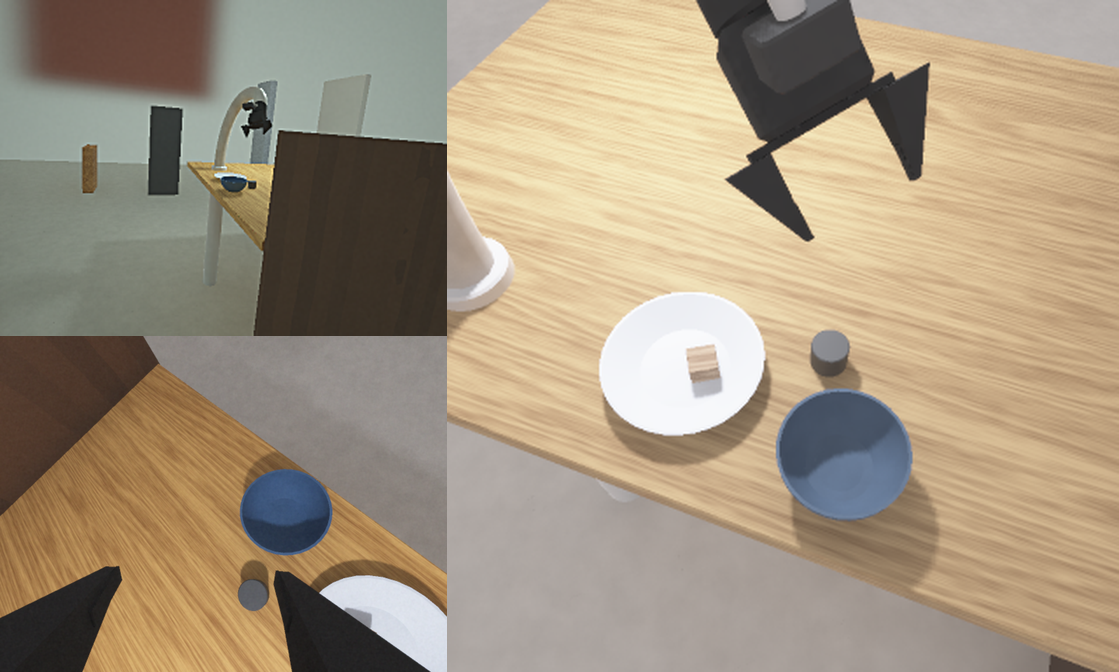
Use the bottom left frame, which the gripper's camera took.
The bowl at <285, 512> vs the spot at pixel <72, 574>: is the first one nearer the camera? Yes
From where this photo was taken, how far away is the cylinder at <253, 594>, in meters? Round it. 0.29
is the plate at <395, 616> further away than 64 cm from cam No
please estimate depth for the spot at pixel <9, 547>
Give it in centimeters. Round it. 46
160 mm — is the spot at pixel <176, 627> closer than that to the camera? No
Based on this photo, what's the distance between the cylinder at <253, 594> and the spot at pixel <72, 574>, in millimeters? 323
